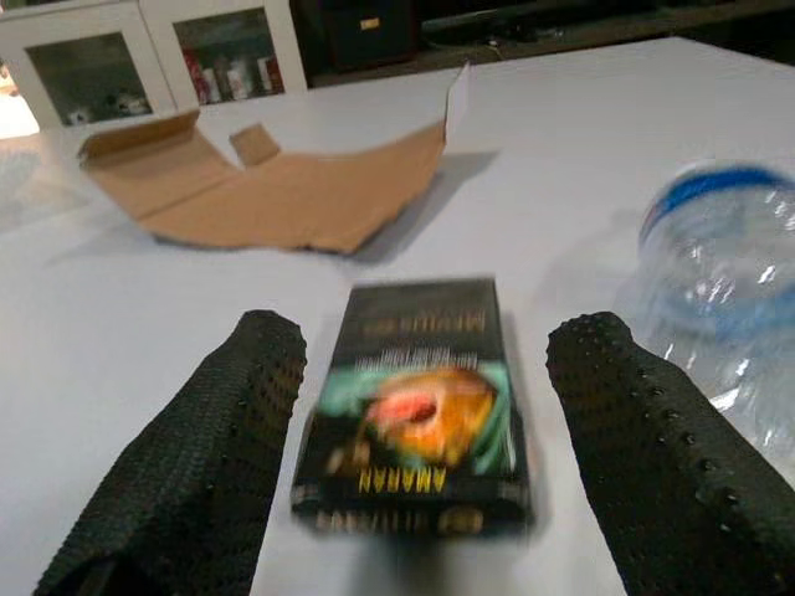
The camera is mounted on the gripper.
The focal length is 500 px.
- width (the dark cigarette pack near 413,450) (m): 0.058
